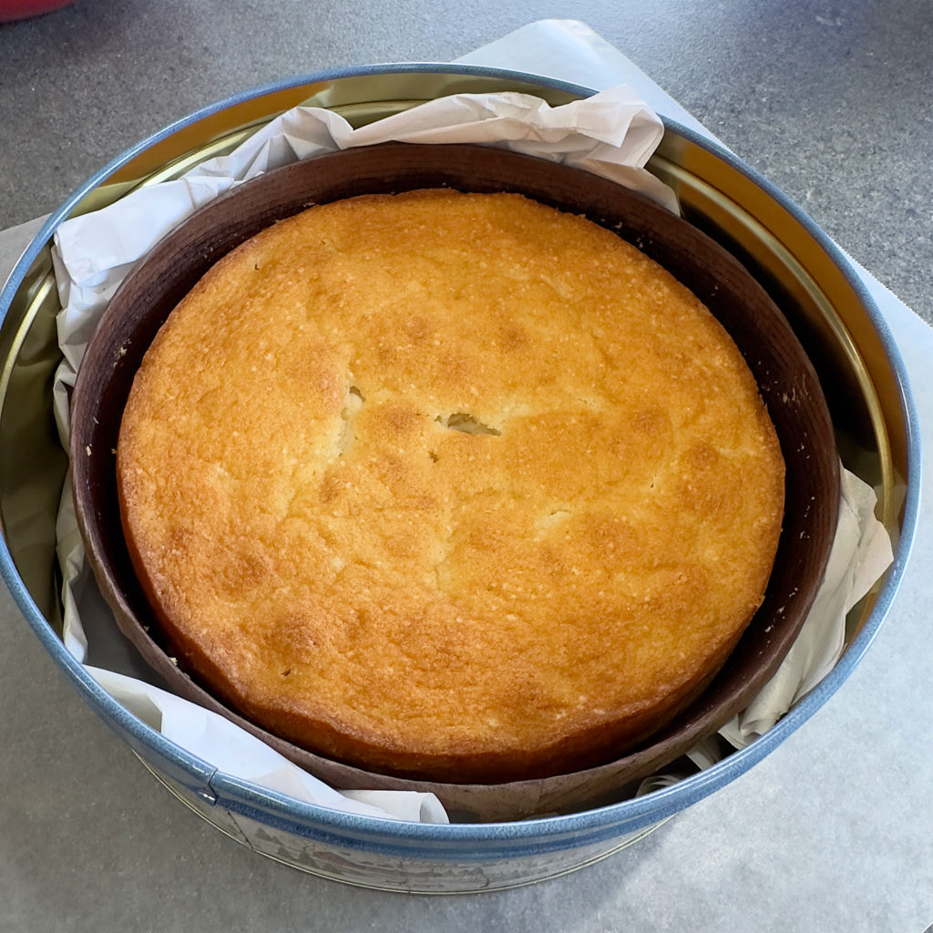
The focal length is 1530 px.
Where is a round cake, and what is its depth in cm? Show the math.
Location: (448, 488)
Edges: (121, 427), (774, 544)
Size in pixels = √((774 - 121)² + (544 - 427)²) = 663 px
Physical size ≈ 18.0 cm
Distance = focal length · physical size / size in pixels = 1530 · 18.0 / 663 = 41.5 cm
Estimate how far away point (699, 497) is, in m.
0.42
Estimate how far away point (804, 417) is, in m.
0.43
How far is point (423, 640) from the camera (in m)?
0.39
